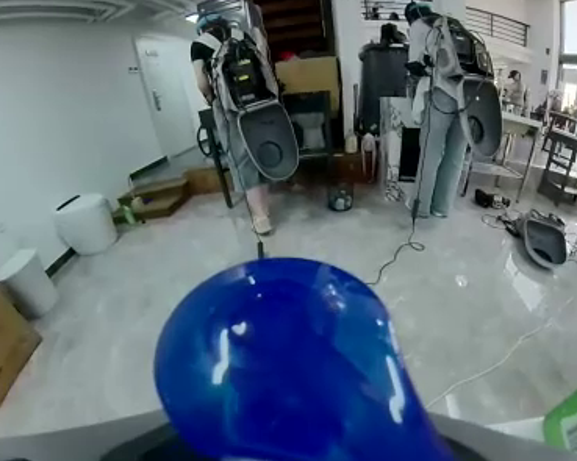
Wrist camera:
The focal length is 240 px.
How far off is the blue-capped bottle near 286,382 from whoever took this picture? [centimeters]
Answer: 6.4 cm from the camera.
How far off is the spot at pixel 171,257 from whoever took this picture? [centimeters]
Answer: 160.0 cm from the camera.
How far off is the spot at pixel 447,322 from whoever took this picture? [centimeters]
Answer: 84.2 cm from the camera.
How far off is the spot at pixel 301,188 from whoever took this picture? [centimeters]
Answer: 235.8 cm from the camera.
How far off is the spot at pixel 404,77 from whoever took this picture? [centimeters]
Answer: 202.7 cm from the camera.
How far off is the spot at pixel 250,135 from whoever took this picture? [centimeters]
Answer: 135.6 cm from the camera.
